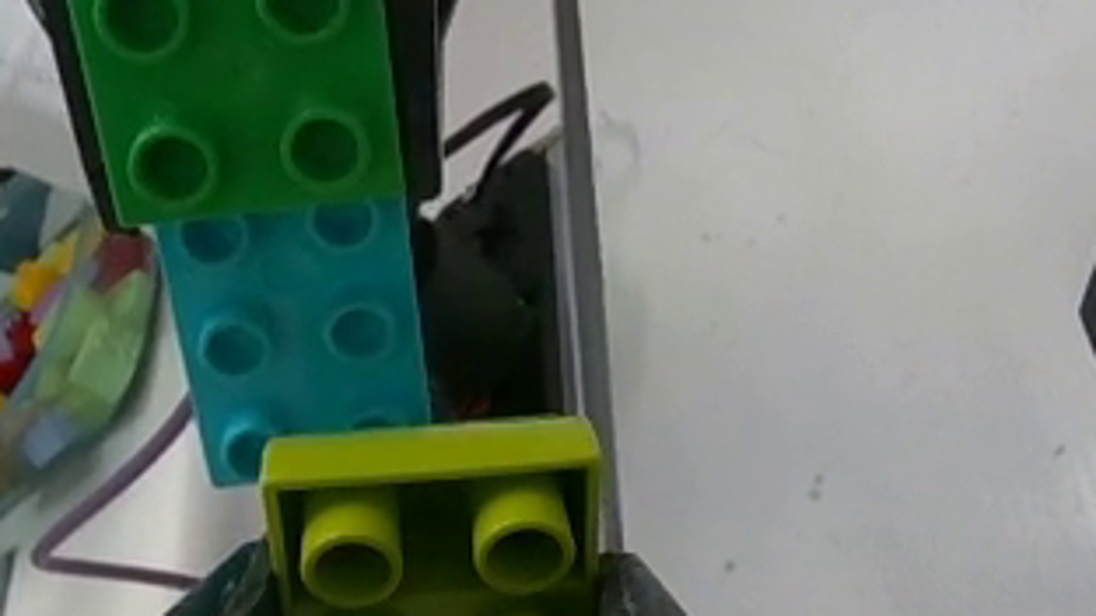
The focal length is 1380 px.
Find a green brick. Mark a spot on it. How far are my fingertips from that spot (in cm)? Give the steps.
Where the fingertips would meet: pixel (444, 573), depth ≈ 14.9 cm
Green brick: pixel (229, 22), depth ≈ 13.8 cm
Forward = object depth − fingertip depth = 13.8 − 14.9 = -1.1 cm
Right of the fingertips ≈ -2.1 cm
Down from the fingertips ≈ -5.7 cm
Straight-line distance = √(forward² + right² + down²) = √((-1.1)² + (-2.1)² + (-5.7)²) = 6.2 cm
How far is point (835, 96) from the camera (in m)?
0.53
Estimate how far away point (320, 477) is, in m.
0.13
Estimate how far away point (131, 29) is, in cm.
13.7
